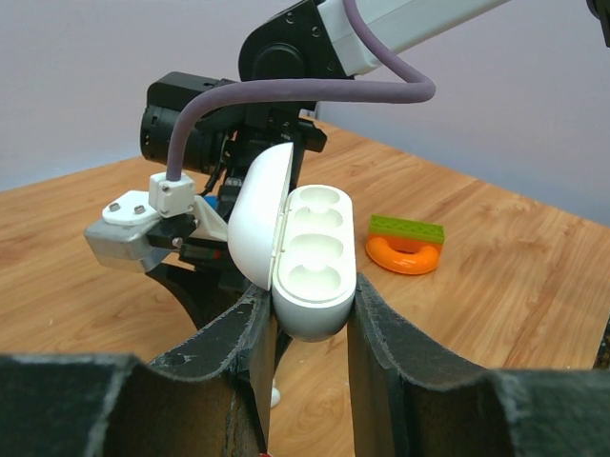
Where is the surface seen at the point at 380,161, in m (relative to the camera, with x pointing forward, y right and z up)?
(0.791, 0.146, 0.129)

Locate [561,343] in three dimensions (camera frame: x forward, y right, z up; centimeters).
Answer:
(41.7, 26.8, -12.0)

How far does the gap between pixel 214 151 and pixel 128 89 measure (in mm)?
463

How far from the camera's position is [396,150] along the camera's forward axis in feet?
2.772

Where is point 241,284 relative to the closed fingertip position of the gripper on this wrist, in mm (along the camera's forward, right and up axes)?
(109, -43, -16)

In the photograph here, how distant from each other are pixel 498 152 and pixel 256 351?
785mm

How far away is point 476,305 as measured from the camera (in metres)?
0.459

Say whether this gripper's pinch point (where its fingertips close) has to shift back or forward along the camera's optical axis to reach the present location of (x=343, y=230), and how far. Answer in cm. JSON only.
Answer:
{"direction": "back", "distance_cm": 2.6}

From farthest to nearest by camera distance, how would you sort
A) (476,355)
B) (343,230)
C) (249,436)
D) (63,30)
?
(63,30)
(476,355)
(343,230)
(249,436)

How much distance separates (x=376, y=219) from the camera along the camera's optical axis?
53.6 cm

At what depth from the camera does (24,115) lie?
0.583 metres

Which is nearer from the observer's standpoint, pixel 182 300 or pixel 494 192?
pixel 182 300

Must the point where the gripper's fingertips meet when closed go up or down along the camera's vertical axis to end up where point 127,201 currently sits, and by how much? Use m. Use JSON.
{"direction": "up", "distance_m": 0.035}

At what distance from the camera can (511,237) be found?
0.588 m

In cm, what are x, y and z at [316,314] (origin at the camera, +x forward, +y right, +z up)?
(10.7, 0.3, -2.2)

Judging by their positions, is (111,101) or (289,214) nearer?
(289,214)

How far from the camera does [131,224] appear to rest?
223 millimetres

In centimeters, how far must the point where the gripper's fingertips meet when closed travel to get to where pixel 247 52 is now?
17.9

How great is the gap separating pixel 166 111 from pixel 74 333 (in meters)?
0.229

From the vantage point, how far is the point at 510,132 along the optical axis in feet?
2.386

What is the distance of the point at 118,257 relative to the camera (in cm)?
22.7

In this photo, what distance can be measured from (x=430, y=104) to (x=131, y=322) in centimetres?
67.8

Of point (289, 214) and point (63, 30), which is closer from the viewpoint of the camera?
point (289, 214)

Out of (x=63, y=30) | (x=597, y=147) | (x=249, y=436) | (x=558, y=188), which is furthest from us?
(x=558, y=188)

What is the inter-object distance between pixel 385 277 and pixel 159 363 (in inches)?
17.12

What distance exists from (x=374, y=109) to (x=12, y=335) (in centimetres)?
76.4

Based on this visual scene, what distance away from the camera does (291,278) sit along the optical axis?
110 millimetres
